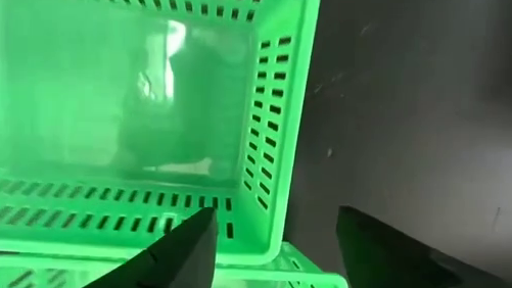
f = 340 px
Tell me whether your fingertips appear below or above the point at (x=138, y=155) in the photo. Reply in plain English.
In the photo, the fingertips are below the point at (x=138, y=155).
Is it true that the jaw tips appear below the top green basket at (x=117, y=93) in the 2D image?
Yes.
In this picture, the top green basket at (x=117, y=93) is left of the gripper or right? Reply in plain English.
To bring the tool in line with the top green basket at (x=117, y=93), nudge it left.
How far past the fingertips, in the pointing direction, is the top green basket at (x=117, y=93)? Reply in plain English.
Measured along the approach axis, the fingertips are short of the top green basket at (x=117, y=93) by 3.1 in.
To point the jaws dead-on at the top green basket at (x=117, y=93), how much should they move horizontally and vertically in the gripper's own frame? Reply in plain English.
Aligning the claw with the top green basket at (x=117, y=93) in the gripper frame takes 3.2 in left and 1.2 in up.
